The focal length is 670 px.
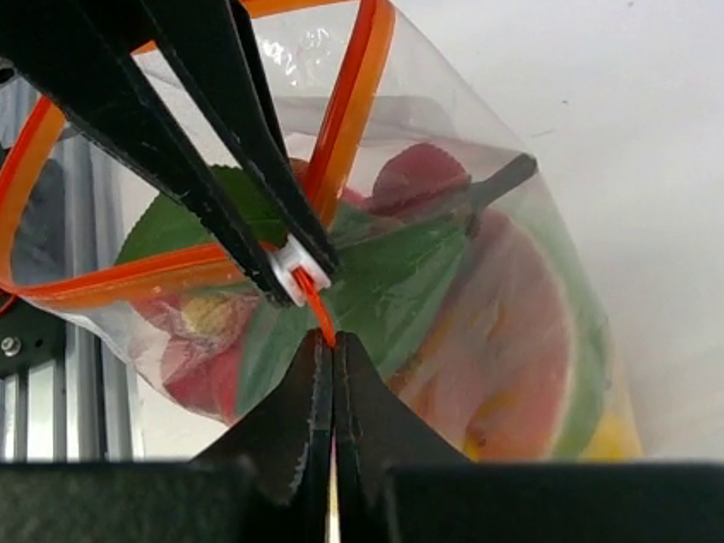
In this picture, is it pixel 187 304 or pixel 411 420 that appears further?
pixel 187 304

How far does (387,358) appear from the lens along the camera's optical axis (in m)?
0.17

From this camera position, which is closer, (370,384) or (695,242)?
(370,384)

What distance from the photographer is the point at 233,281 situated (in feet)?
0.56

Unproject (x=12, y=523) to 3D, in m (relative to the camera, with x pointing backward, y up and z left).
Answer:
(-0.032, -0.012, 0.017)

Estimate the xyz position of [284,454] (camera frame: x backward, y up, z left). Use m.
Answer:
(-0.081, -0.022, 0.009)

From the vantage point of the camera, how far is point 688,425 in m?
0.34

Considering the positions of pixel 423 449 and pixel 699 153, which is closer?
pixel 423 449

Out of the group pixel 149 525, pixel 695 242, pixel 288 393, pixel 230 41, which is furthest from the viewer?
pixel 695 242

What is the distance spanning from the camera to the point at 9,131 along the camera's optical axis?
0.60 m

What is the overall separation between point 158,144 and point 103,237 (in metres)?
0.42

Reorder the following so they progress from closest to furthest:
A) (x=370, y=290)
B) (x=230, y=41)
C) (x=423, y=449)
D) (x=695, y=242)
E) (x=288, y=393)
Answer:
(x=423, y=449) → (x=288, y=393) → (x=230, y=41) → (x=370, y=290) → (x=695, y=242)

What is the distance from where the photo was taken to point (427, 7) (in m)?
0.56

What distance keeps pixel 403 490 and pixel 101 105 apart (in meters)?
0.11

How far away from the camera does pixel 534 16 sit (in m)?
0.52

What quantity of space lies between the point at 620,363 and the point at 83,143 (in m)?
0.47

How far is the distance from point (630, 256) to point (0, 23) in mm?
366

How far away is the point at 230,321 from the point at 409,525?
0.15 meters

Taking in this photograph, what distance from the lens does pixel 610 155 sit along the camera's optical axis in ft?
1.45

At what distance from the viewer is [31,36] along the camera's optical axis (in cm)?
11.2

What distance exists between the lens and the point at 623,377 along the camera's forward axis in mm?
361

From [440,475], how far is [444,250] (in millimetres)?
136

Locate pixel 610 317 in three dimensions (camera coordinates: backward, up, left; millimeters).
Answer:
(-383, -26, -140)
